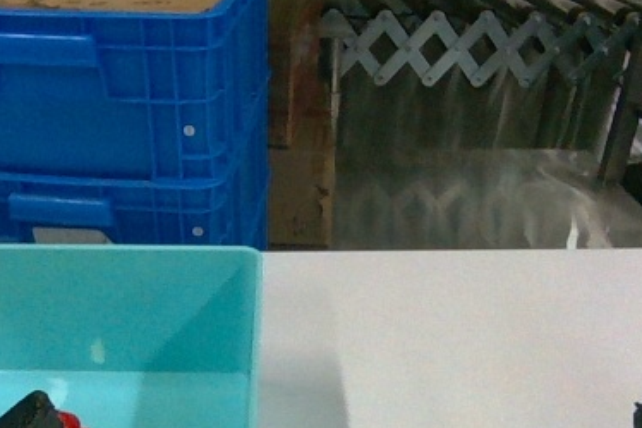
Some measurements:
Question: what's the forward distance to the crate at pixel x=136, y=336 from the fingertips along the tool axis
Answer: Approx. 294 millimeters.

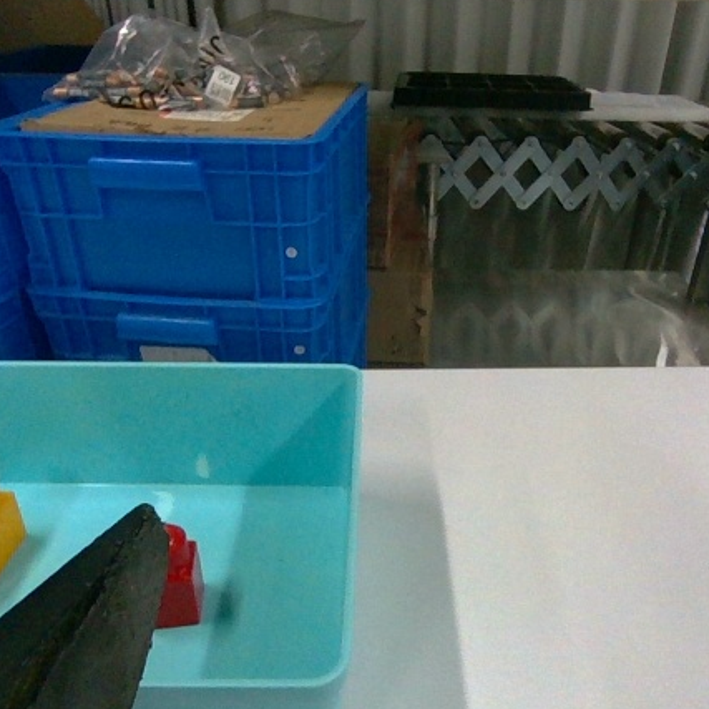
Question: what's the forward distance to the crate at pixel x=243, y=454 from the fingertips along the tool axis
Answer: Approx. 294 millimeters.

